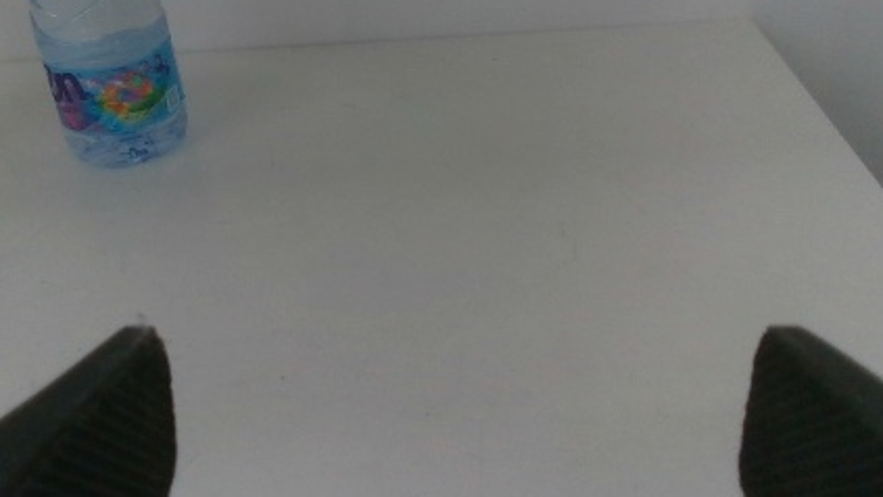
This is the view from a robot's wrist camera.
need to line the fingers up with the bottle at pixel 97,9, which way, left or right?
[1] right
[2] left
[2] left
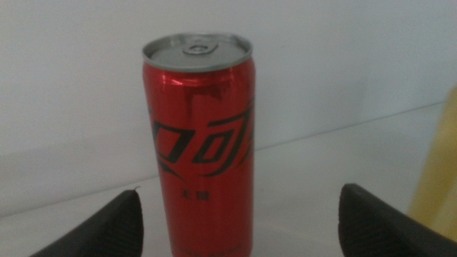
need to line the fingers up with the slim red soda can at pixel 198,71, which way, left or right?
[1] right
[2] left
[2] left
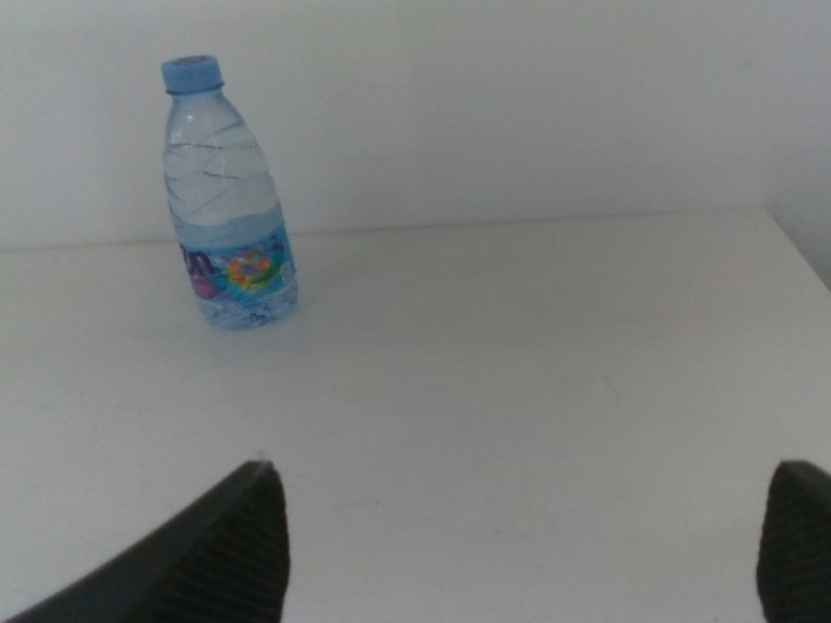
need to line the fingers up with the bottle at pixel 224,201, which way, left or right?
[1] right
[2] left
[2] left
